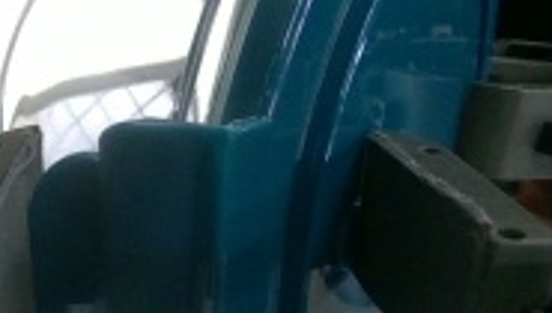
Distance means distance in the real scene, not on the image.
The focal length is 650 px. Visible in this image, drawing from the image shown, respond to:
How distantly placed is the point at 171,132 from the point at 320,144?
0.027 metres

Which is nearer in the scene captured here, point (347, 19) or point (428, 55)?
point (347, 19)

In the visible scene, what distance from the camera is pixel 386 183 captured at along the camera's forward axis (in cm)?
10.4

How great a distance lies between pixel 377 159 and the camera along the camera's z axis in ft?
0.353

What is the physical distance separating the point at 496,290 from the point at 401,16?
64mm

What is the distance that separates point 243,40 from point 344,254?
0.044m

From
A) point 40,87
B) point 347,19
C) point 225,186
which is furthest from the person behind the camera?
point 40,87

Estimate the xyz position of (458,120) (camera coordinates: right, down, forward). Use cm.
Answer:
(4.8, -0.9, 18.8)

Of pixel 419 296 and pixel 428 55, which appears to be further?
pixel 428 55

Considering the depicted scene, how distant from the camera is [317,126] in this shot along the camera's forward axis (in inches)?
3.92

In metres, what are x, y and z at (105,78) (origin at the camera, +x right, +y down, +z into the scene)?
(-0.030, -0.014, 0.112)

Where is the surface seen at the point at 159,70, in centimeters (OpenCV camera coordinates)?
(-1.9, -1.4, 10.4)

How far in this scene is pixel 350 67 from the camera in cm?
10.3

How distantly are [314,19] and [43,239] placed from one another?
5.1 cm

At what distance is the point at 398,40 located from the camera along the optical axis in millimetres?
130

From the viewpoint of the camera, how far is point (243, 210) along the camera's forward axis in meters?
0.085

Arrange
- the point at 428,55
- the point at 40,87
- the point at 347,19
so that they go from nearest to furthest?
the point at 347,19 < the point at 40,87 < the point at 428,55

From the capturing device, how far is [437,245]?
0.089 metres

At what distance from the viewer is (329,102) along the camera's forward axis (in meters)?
0.101

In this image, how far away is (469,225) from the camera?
82 millimetres

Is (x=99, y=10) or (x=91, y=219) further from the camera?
(x=99, y=10)

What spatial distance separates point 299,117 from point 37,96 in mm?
61

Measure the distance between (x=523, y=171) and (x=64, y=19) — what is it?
0.122 metres
